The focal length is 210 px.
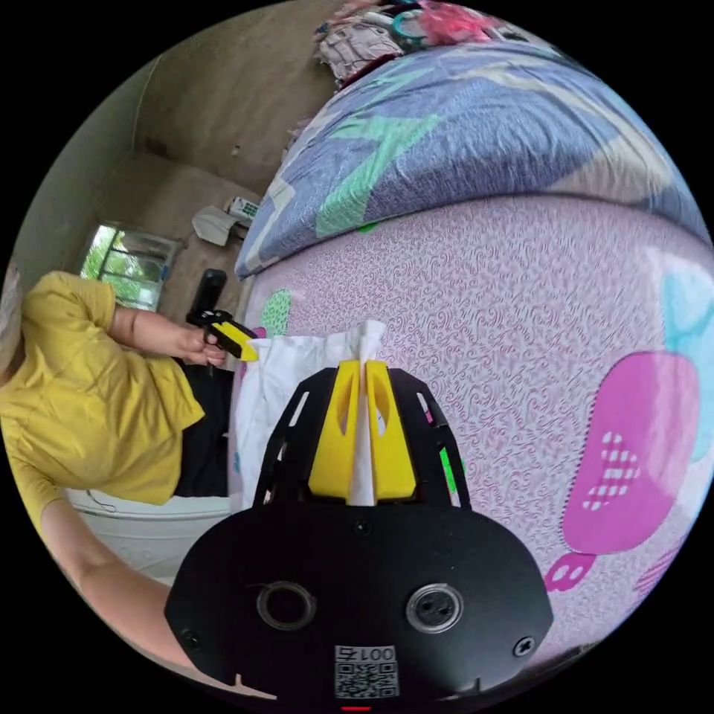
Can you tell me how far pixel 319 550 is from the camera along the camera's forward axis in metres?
0.04
